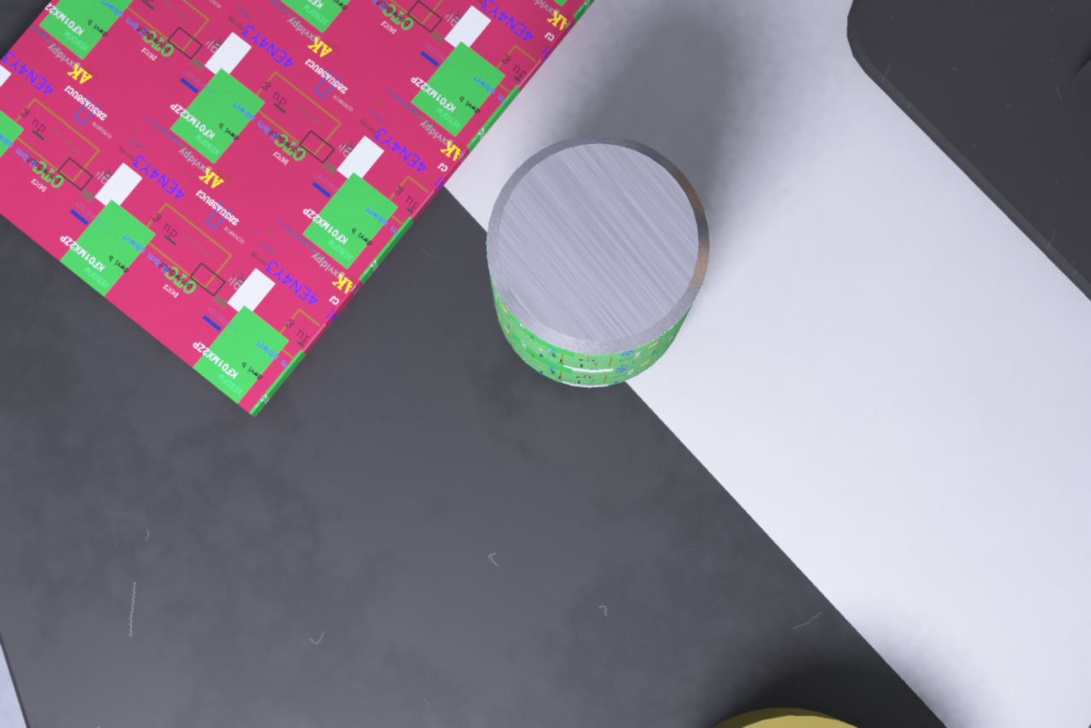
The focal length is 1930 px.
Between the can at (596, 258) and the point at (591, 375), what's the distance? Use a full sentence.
As the crow flies, the can at (596, 258) to the point at (591, 375) is 2.8 inches.
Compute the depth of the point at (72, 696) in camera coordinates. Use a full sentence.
Looking through the camera, the point at (72, 696) is about 28.6 inches away.
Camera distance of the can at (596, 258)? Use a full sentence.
Along the camera's viewing axis, the can at (596, 258) is 24.9 inches out.
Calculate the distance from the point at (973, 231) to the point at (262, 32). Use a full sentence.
As the crow flies, the point at (973, 231) to the point at (262, 32) is 11.3 inches.
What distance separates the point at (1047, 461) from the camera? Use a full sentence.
From the viewpoint of this photo, the point at (1047, 461) is 29.0 inches away.
